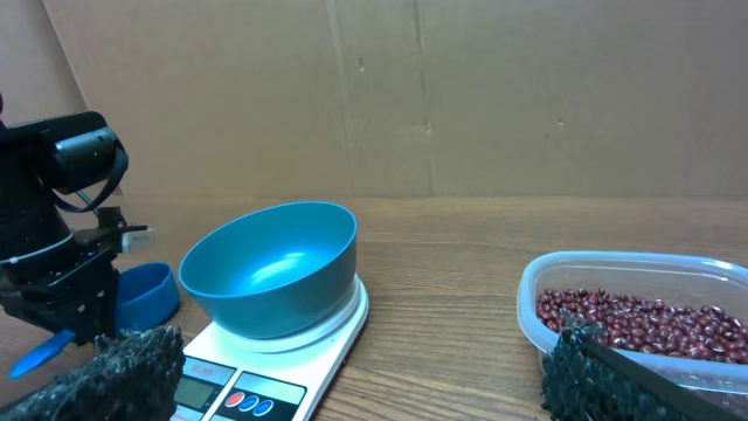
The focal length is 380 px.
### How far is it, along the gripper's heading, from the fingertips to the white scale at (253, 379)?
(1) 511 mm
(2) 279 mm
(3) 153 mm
3

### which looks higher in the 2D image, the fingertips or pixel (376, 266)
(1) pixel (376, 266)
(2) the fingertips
1

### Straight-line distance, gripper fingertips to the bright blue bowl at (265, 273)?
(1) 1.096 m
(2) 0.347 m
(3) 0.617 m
2

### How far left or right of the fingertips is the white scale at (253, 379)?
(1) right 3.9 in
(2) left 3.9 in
2

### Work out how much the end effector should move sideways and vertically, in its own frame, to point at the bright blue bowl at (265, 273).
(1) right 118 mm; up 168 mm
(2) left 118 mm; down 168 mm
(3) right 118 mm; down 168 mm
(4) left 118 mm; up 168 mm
2

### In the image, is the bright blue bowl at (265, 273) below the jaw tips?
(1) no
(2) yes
1

